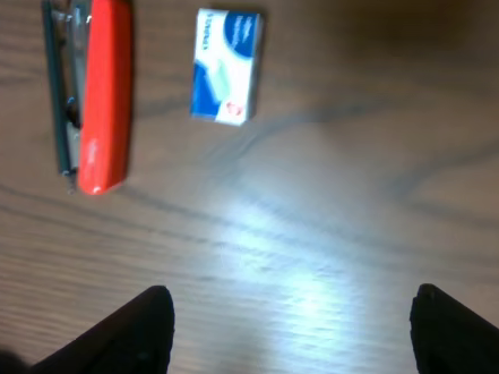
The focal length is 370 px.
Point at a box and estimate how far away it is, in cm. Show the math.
Pixel: (229, 33)
Endpoints: (221, 121), (230, 12)
Size in pixels = √((230 − 221)² + (121 − 12)²) = 109 px
True size ≈ 5.2 cm
Distance = focal length × true size ÷ size in pixels = 370 × 5.2 ÷ 109 = 17.7 cm
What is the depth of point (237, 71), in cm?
17.9
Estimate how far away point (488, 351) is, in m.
0.063
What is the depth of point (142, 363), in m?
0.081
